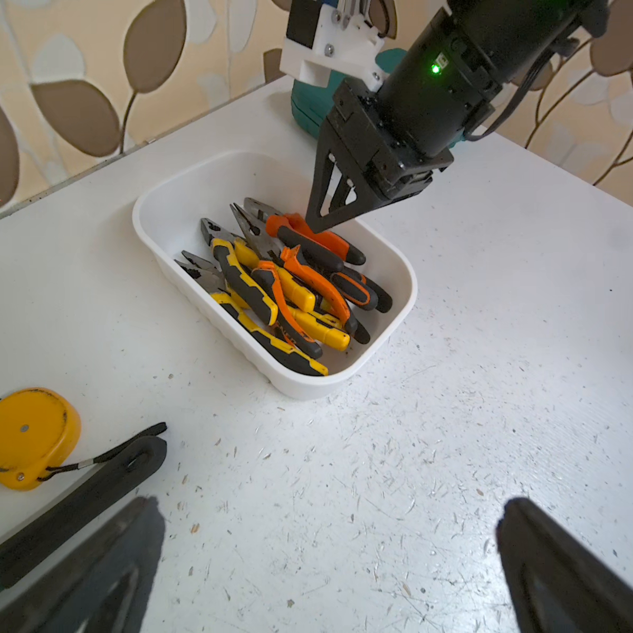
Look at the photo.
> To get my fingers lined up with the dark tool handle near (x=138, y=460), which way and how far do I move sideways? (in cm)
left by 14.2
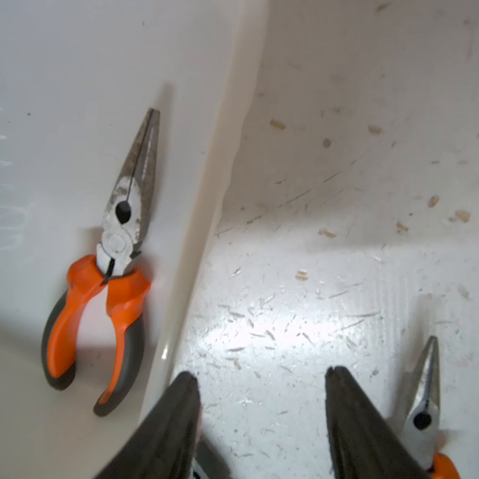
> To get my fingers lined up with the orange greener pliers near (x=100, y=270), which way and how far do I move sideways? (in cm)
left by 8.0
